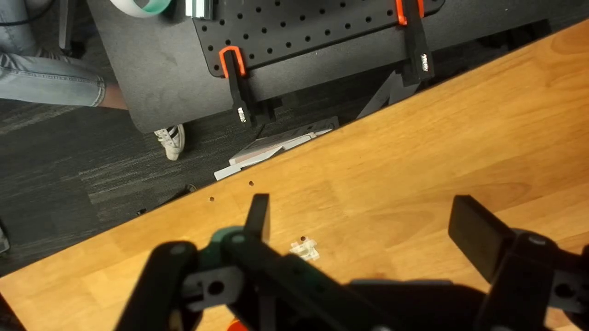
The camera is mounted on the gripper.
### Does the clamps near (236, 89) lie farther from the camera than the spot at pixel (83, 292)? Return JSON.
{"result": false}

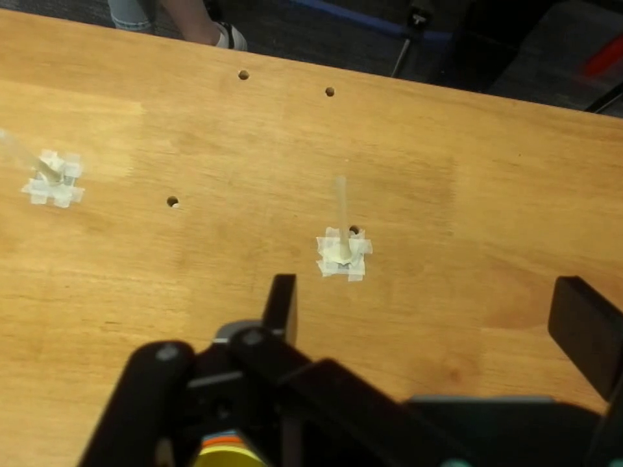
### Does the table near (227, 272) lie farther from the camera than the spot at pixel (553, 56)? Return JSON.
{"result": false}

